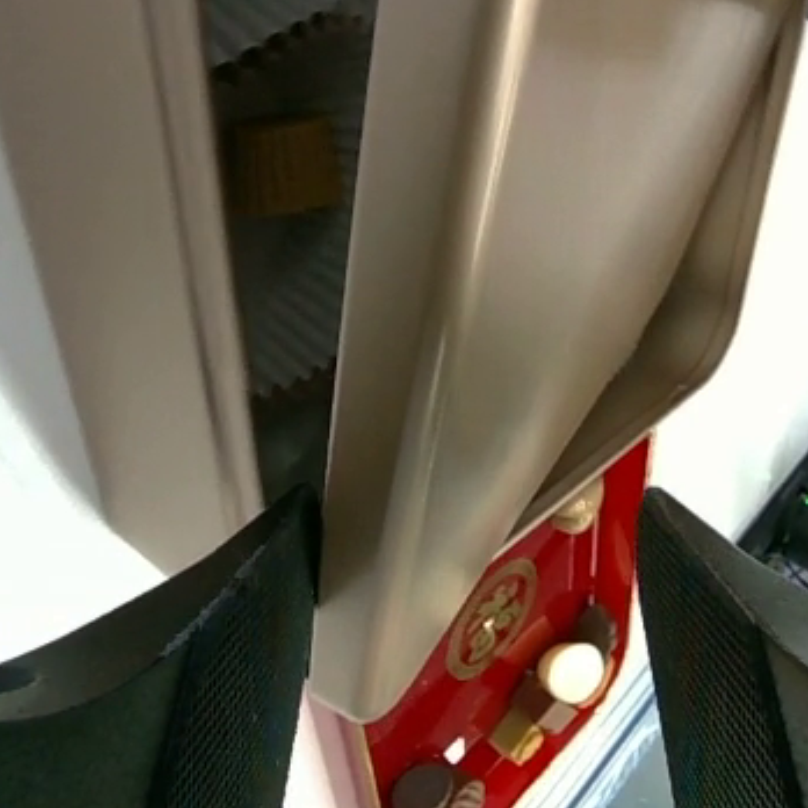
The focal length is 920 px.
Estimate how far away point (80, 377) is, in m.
0.175
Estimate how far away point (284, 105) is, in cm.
18.4
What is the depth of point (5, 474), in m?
0.176
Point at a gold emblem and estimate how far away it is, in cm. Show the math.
Position in the image: (498, 609)
Endpoints: (453, 673), (530, 563)
Span in pixels = √((530 - 453)² + (673 - 563)²) = 134 px
Actual span ≈ 5.3 cm
Distance from the camera = focal length × actual span / span in pixels = 920 × 5.3 / 134 = 36.4 cm
